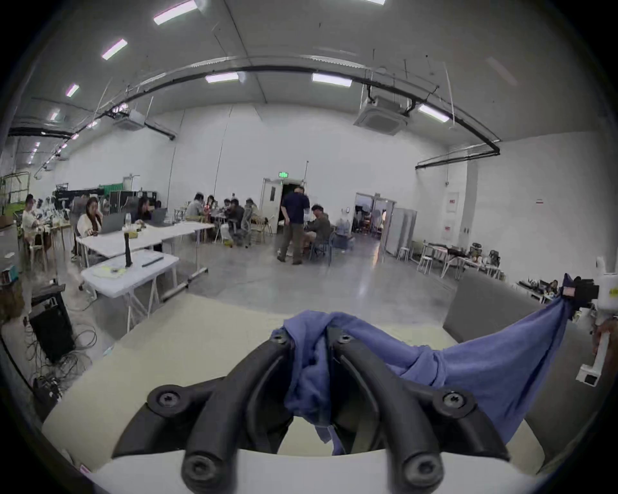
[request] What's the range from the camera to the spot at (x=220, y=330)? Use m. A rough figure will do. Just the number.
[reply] 0.8
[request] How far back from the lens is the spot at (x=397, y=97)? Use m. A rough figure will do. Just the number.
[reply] 4.0
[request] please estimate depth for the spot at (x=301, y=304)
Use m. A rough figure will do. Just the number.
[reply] 2.3
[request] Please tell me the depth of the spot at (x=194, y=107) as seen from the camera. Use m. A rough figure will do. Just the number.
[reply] 5.4
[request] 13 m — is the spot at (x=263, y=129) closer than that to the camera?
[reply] yes
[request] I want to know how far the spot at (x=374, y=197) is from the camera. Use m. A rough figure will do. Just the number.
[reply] 6.7
